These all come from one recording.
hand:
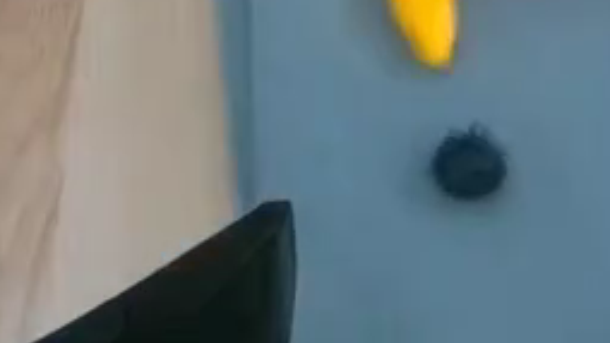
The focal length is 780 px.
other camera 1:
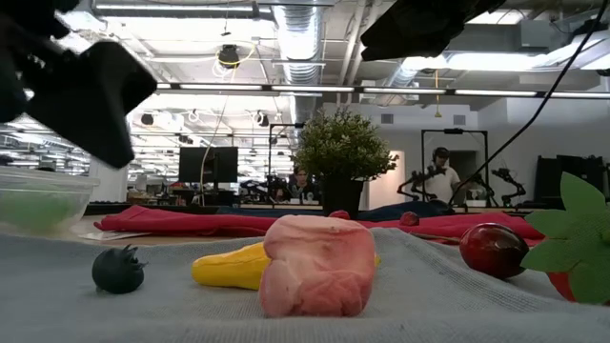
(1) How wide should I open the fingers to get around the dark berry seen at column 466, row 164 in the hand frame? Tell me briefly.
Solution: 15mm wide.
